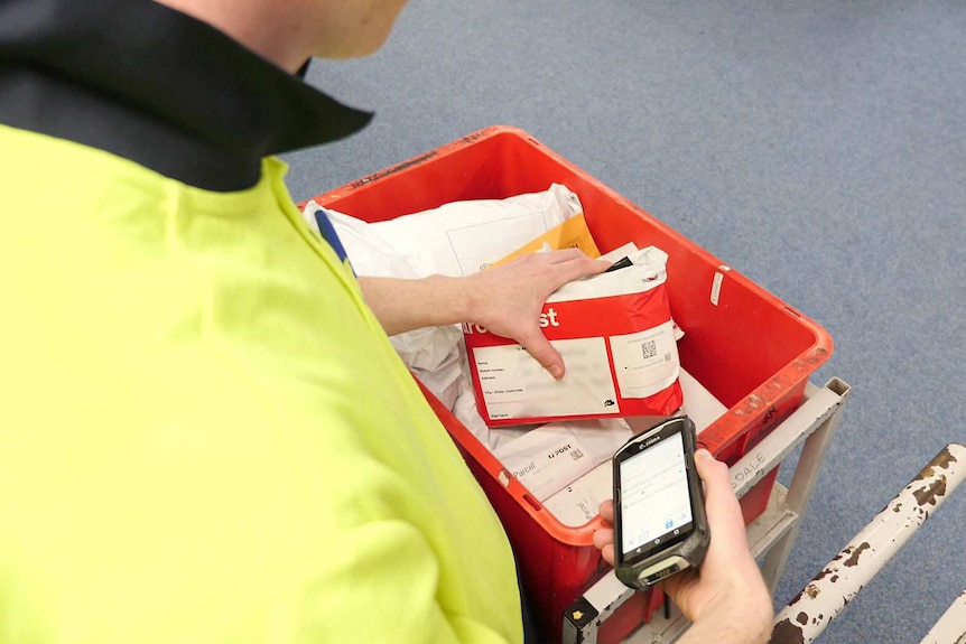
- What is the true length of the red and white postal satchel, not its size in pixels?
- 208 mm.
